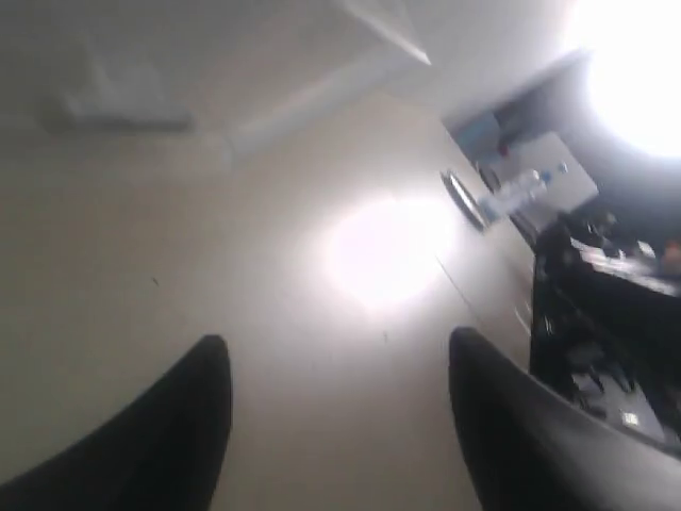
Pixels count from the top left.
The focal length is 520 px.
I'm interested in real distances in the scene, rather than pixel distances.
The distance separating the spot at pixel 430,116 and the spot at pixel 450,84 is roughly 13 cm.
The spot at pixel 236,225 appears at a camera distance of 40 cm.
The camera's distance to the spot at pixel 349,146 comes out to 76 cm.
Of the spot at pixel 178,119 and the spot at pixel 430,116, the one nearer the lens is the spot at pixel 178,119.
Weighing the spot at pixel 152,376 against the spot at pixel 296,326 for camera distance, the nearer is the spot at pixel 152,376.
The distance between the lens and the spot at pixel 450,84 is 156 cm.
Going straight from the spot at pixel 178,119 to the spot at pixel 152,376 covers 19 cm.
